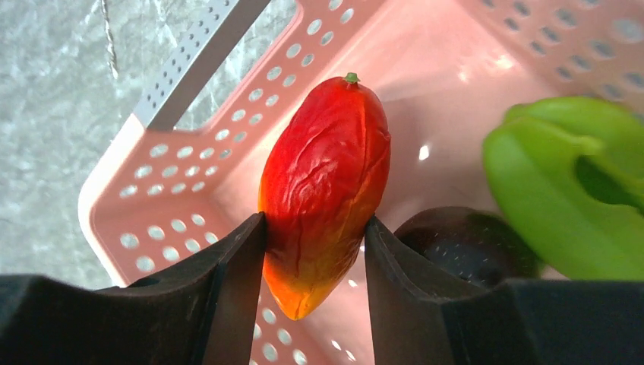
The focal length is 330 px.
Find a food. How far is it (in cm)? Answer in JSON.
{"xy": [325, 175], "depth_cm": 11.5}
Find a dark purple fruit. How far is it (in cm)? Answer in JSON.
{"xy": [462, 237], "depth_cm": 12.5}
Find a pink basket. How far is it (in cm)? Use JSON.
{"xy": [455, 58], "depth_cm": 16.8}
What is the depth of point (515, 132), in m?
0.12
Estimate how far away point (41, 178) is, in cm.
29.8
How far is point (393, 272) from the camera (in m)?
0.08
